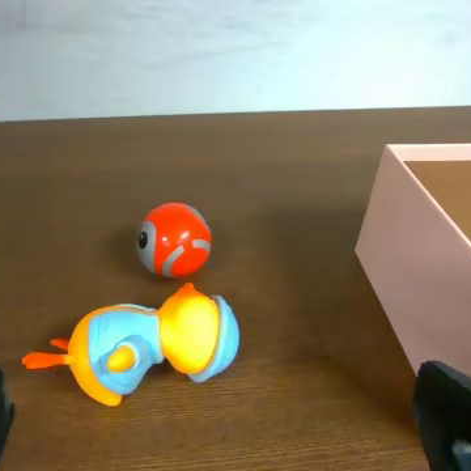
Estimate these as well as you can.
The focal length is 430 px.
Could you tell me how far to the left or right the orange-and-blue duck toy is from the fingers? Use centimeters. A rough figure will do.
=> Left: 5 cm.
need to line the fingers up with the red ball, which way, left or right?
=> Left.
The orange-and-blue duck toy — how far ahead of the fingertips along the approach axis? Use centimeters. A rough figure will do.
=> Around 12 cm.
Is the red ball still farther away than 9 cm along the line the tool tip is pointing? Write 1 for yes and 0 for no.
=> 1
